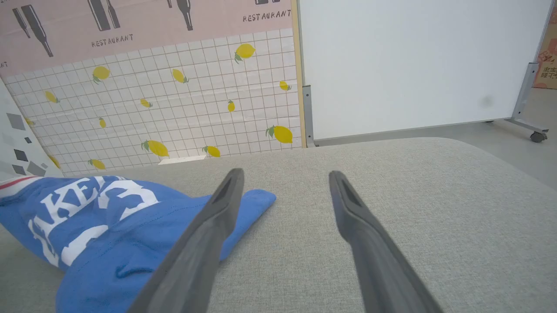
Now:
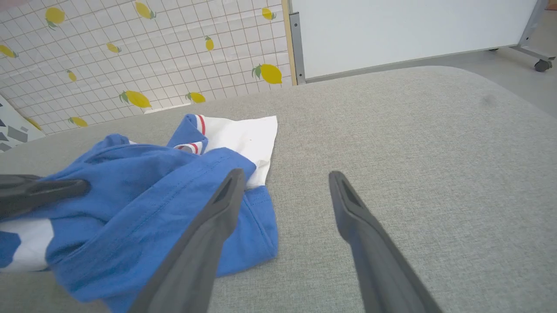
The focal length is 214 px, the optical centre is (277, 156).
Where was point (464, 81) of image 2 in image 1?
[463, 153]
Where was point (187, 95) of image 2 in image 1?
[204, 148]
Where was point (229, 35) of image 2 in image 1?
[249, 101]
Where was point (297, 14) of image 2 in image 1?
[309, 86]
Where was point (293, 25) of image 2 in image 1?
[305, 95]
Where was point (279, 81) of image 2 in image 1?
[290, 141]
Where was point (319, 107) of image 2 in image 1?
[331, 169]
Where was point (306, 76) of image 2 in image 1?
[314, 138]
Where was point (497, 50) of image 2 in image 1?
[492, 122]
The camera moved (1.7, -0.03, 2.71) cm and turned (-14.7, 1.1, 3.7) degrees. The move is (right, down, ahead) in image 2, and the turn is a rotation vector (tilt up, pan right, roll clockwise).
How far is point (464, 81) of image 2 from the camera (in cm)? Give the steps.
In image 1: (463, 153)
Lens distortion: too large to triangulate
Estimated depth ≈ 31.9 cm
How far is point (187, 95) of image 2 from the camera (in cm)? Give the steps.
In image 1: (204, 148)
Lens distortion: small
Without the rotation = (204, 148) rotated by (14.7, -1.1, -3.7) degrees = (194, 96)
Shift in x = 194 - 187 = 7 px, too small to triangulate
Estimated depth ≈ 83.7 cm
